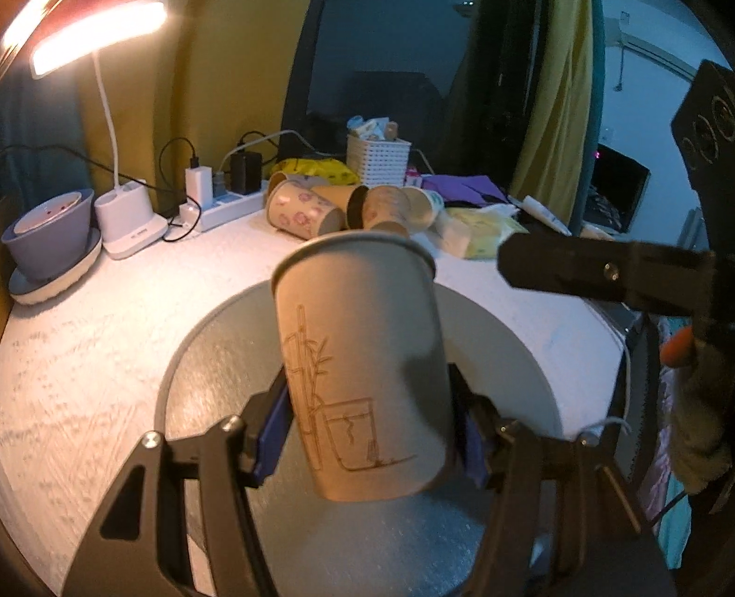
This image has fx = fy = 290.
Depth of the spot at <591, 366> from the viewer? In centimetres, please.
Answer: 24.3
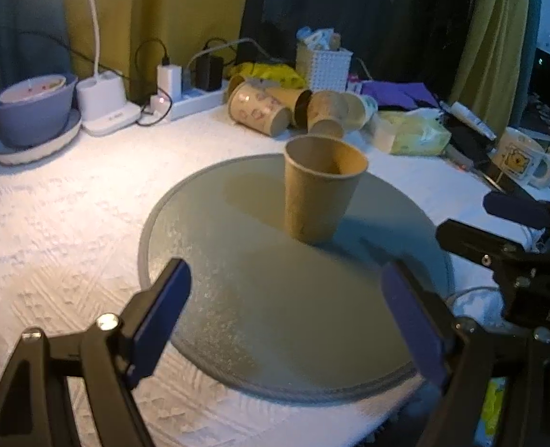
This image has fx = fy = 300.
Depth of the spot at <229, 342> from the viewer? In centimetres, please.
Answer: 19.7
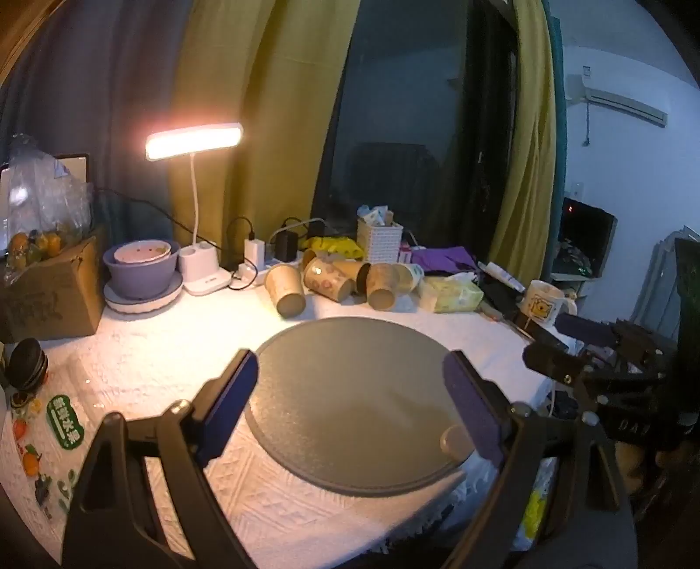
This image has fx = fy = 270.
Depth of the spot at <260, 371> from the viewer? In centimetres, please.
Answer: 32.2
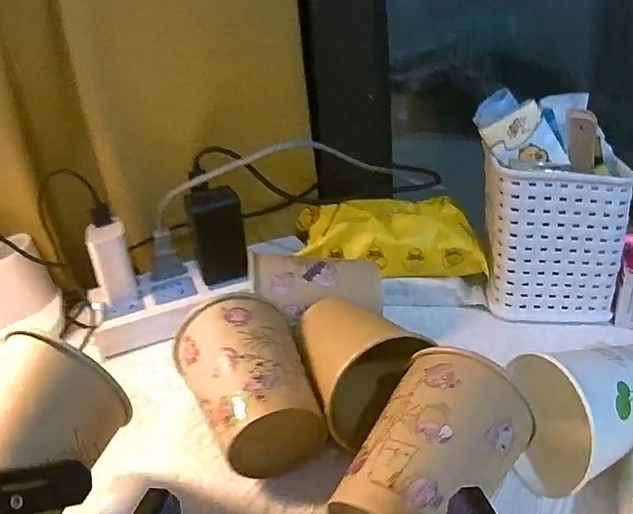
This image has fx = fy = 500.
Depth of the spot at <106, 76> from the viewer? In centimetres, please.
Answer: 34.2
